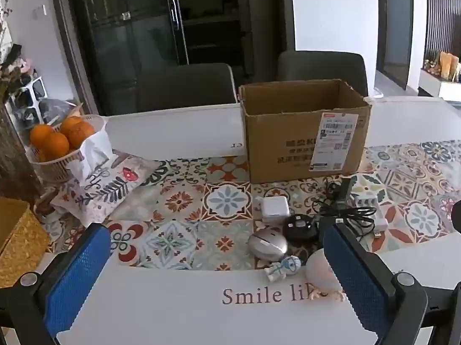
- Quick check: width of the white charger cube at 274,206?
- approx. 4.6 cm
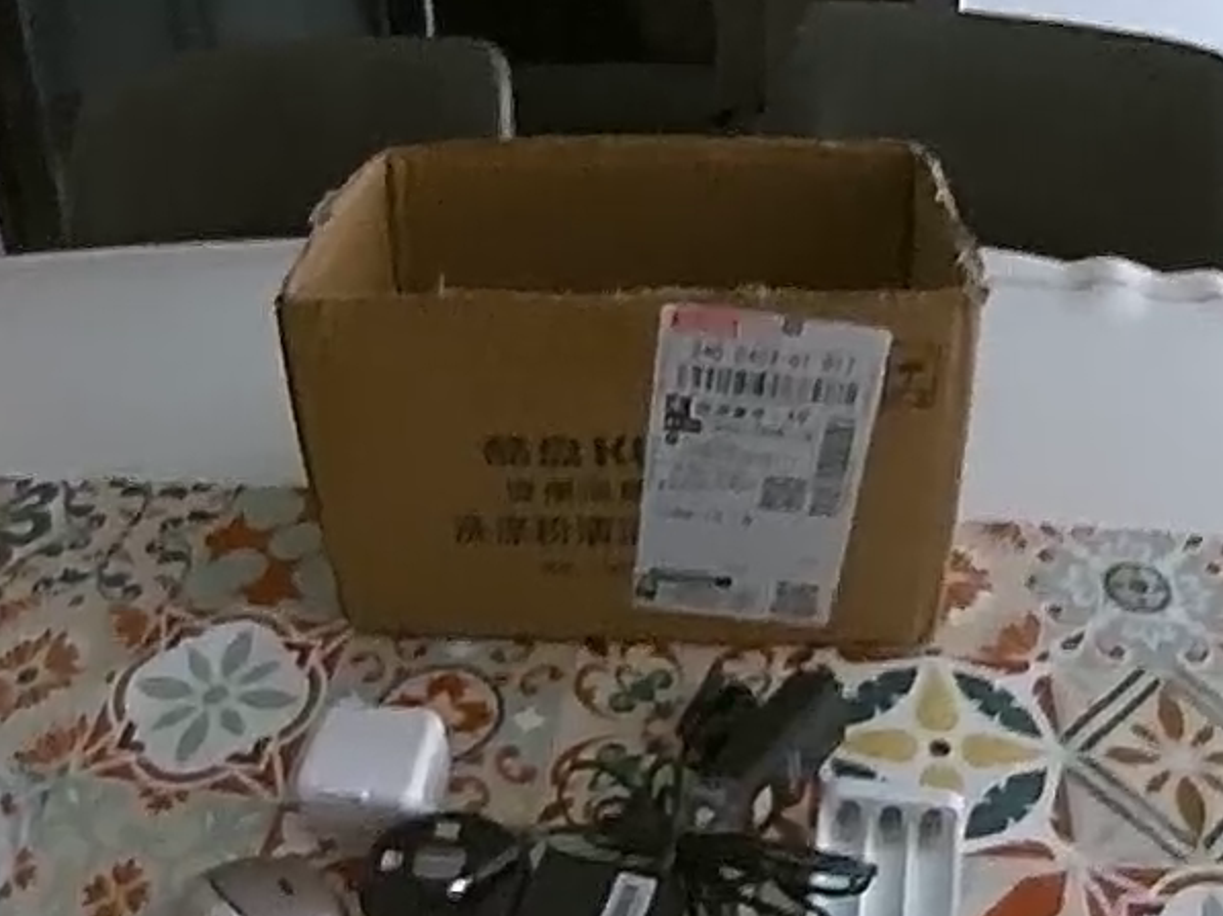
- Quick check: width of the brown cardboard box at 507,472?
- approx. 23.2 cm
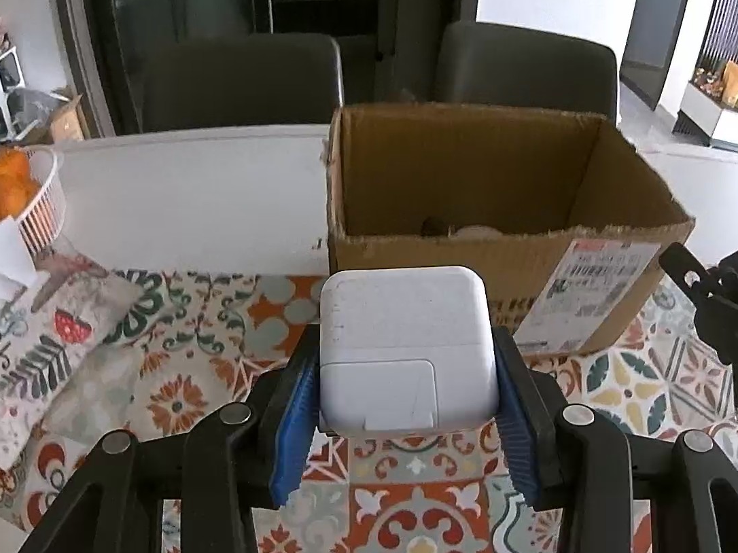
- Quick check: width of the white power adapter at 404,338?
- approx. 4.2 cm
